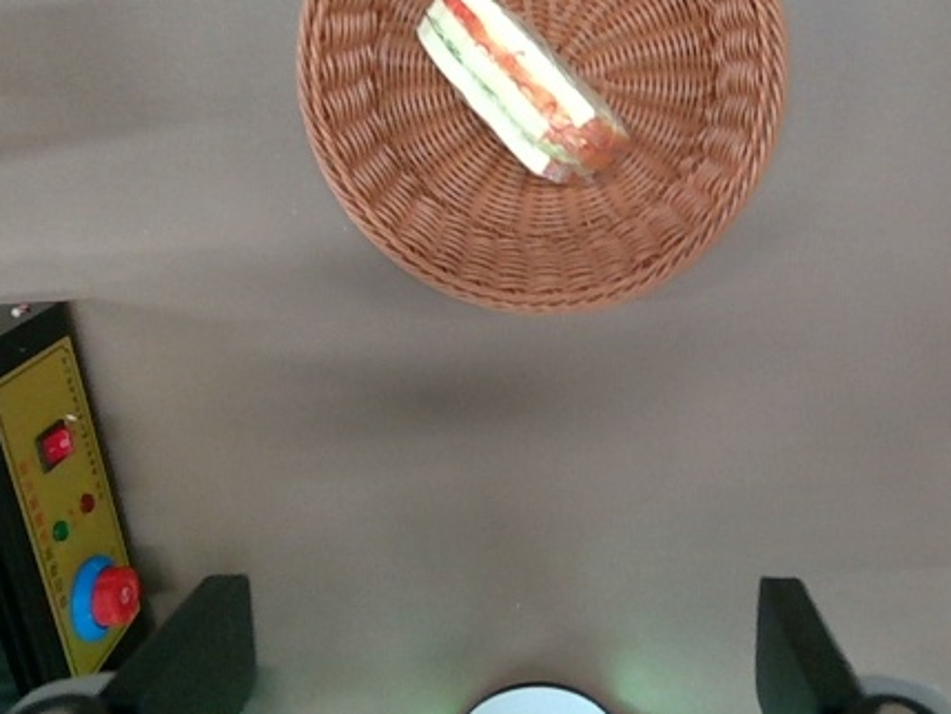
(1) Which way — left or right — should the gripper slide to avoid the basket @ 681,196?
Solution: left
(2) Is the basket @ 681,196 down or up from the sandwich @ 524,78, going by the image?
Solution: down
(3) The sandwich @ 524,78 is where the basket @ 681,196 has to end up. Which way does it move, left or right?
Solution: left
